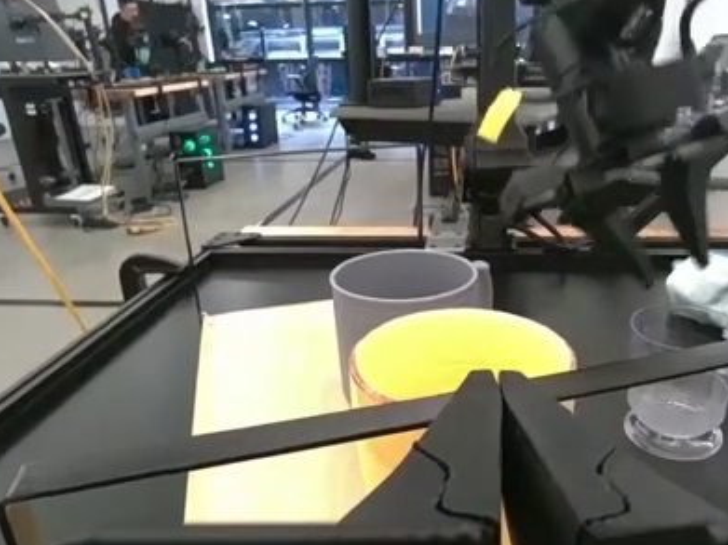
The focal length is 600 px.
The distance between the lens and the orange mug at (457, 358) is 261 millimeters.
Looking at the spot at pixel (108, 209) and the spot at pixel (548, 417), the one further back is the spot at pixel (108, 209).
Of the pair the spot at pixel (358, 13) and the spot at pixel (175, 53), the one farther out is the spot at pixel (175, 53).
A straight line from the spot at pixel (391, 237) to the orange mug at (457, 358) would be 580 millimeters long.
